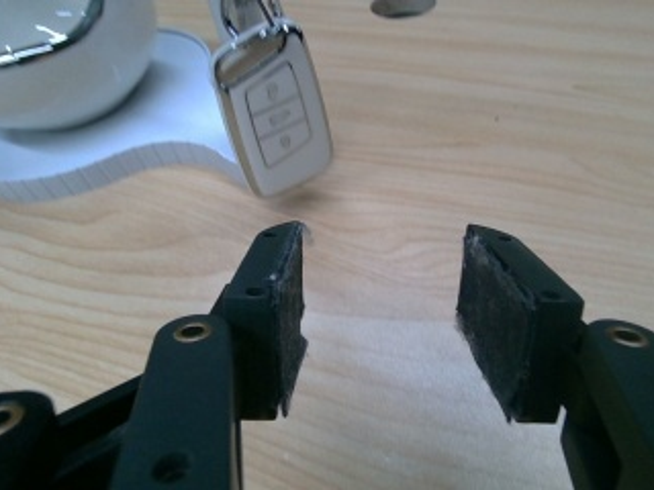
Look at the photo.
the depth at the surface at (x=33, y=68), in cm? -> 21.2 centimeters
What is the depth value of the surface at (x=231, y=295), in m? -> 0.078 meters
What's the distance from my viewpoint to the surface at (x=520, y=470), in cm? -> 13.1 centimeters
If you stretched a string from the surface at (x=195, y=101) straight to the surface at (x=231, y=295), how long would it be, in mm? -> 219 millimeters
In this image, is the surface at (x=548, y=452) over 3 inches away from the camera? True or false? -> true
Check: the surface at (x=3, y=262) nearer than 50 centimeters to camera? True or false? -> true
